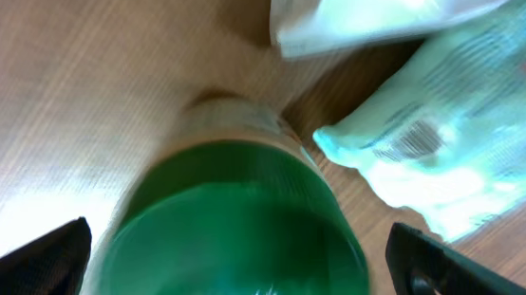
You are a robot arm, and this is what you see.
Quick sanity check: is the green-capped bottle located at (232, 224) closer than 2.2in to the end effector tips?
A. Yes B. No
A
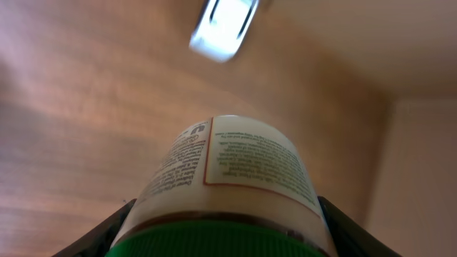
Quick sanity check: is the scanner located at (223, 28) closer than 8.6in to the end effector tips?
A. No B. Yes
A
